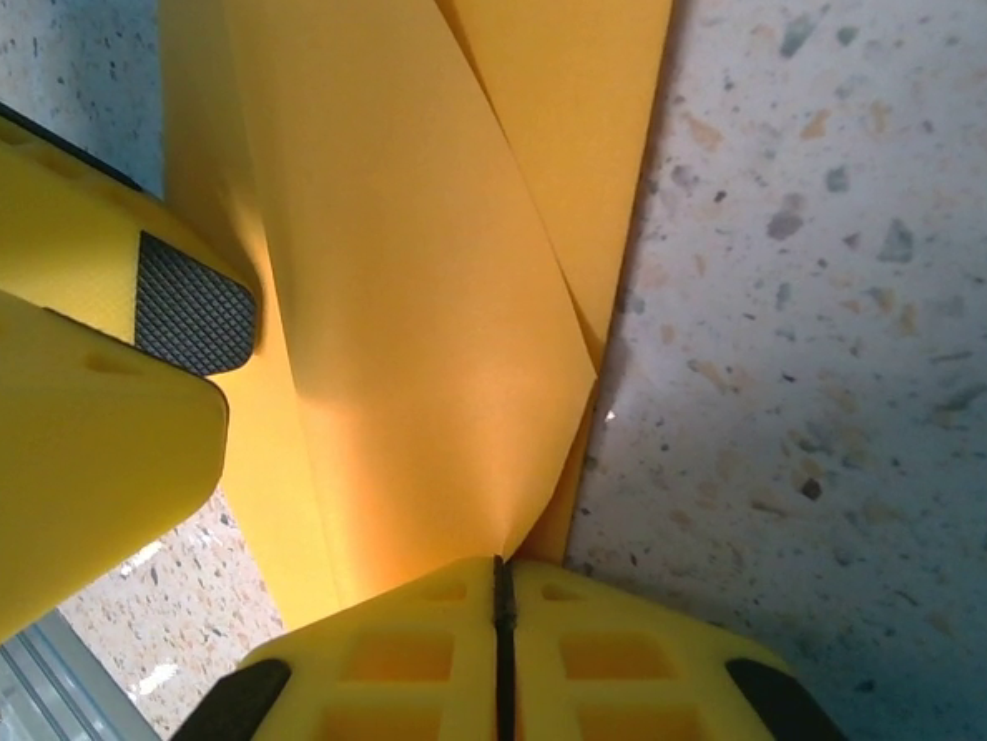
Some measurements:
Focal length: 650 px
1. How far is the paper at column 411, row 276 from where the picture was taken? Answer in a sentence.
The distance between the lens and the paper at column 411, row 276 is 87 millimetres.
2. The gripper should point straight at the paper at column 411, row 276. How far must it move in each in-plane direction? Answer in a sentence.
The horizontal and vertical correction to target the paper at column 411, row 276 is 13 millimetres left and 42 millimetres up.
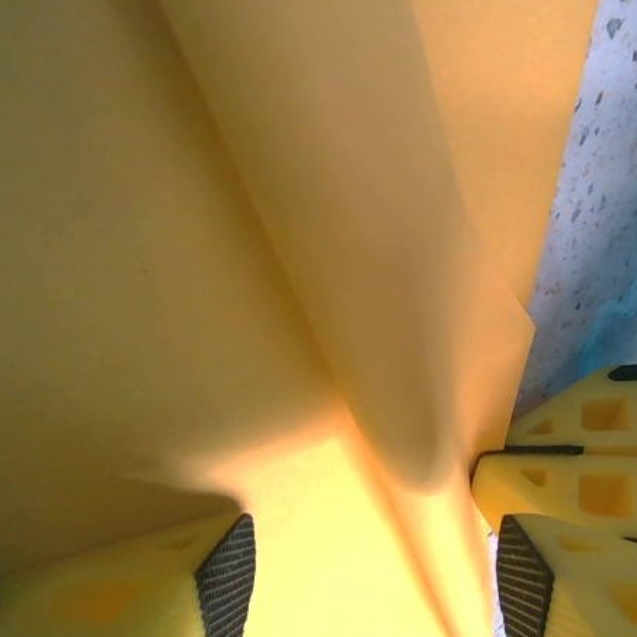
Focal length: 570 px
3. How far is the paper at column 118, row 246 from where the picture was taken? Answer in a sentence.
The distance between the lens and the paper at column 118, row 246 is 60 millimetres.
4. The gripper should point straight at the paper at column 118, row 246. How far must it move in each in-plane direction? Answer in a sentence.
The horizontal and vertical correction to target the paper at column 118, row 246 is 27 millimetres left and 54 millimetres up.
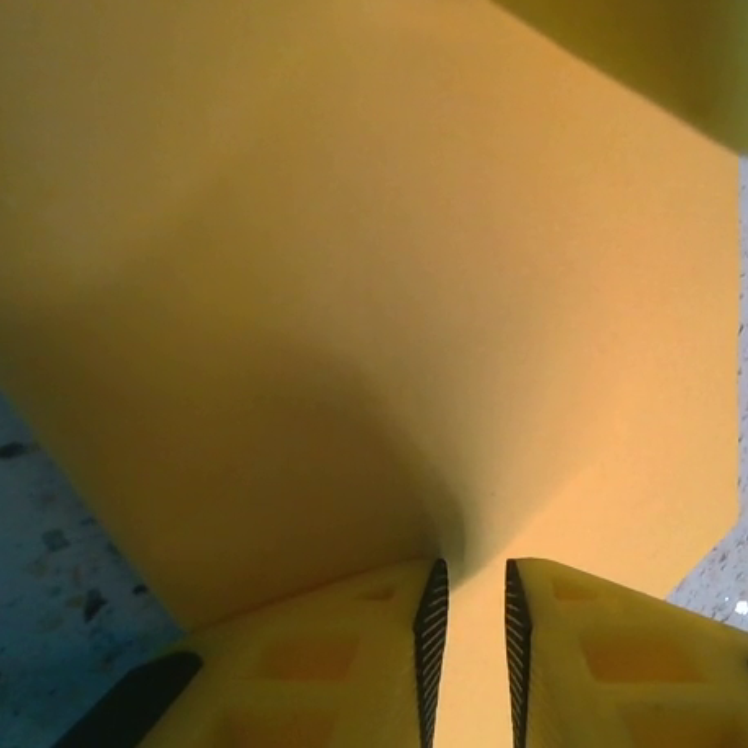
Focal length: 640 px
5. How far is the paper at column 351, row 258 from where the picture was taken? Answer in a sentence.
The distance between the lens and the paper at column 351, row 258 is 65 millimetres.
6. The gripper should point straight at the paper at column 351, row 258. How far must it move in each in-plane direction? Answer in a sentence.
The horizontal and vertical correction to target the paper at column 351, row 258 is 13 millimetres left and 52 millimetres up.
